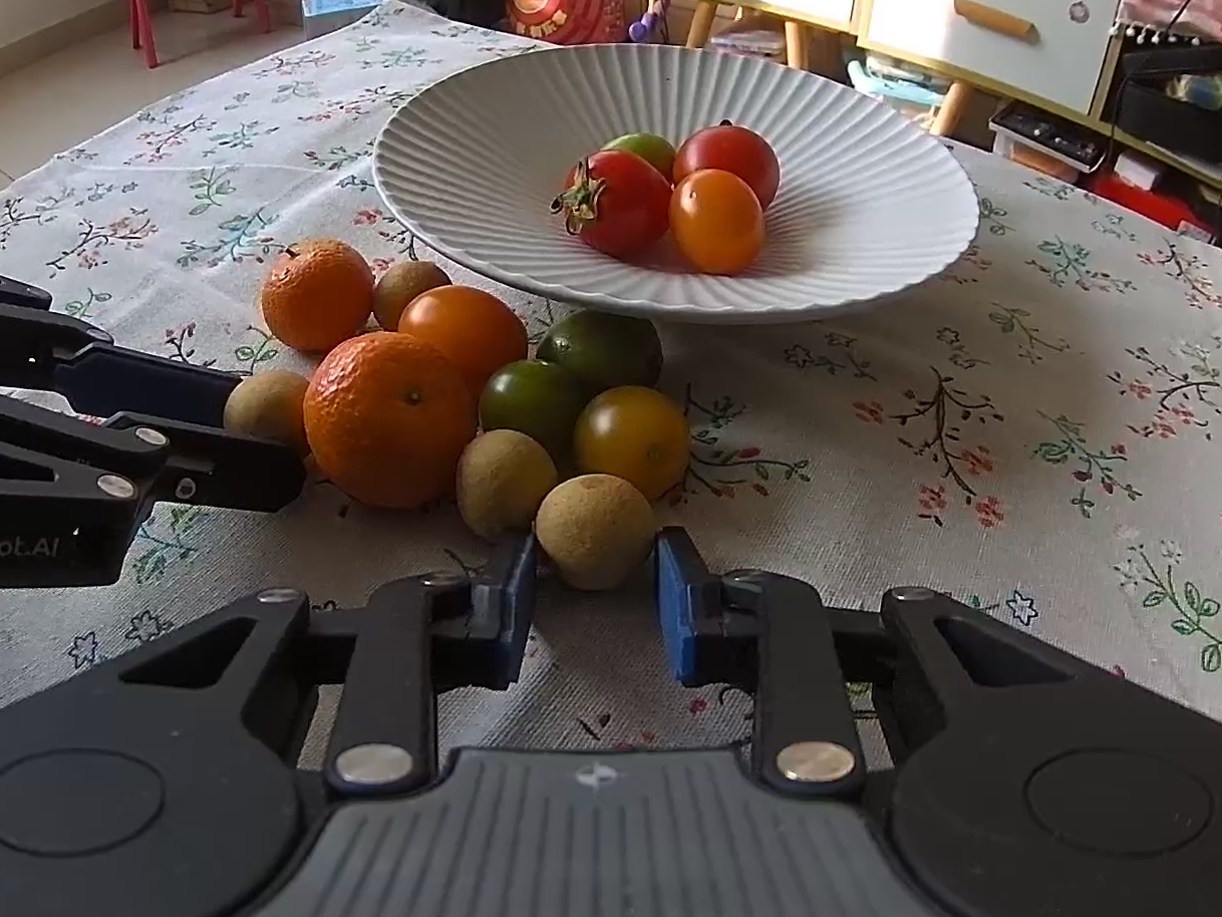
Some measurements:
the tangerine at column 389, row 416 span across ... 3.9 cm
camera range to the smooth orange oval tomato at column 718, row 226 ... 22.5 cm
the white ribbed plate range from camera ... 25.0 cm
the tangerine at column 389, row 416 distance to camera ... 16.2 cm
